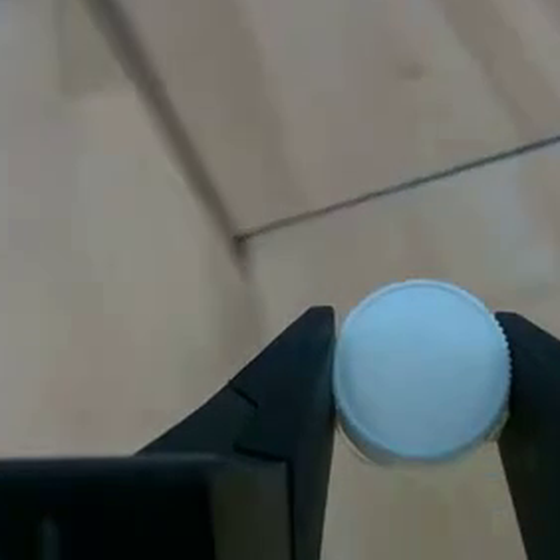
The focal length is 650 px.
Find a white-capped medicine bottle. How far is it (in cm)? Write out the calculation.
Location: (421, 372)
Opposite edges: (421, 279), (421, 463)
Size in the image = 463 − 279 = 184 px
Real size ≈ 2.7 cm
Depth = focal length × real size ÷ size in the image = 650 × 2.7 ÷ 184 = 9.5 cm
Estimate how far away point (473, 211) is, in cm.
21.3
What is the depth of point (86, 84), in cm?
31.4
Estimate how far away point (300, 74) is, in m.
0.308
